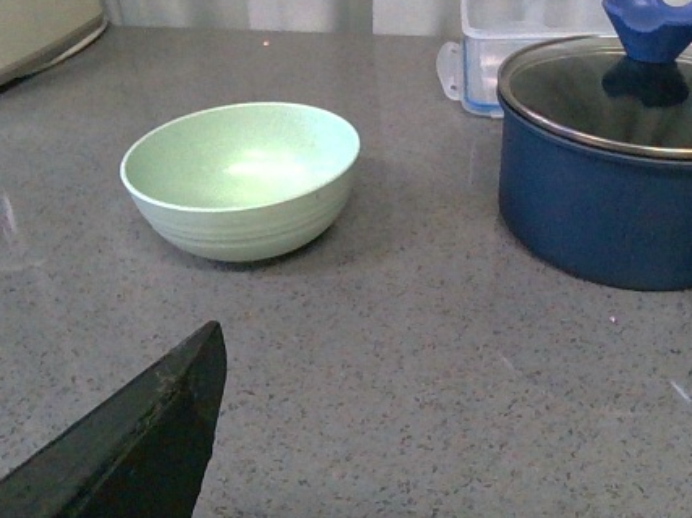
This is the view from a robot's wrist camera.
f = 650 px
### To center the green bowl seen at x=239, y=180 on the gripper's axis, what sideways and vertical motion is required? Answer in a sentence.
It's 129 mm to the left and 130 mm down.

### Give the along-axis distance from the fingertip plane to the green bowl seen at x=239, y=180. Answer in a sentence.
It's 288 mm.

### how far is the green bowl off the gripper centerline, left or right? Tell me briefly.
Should be 129 mm to the left.

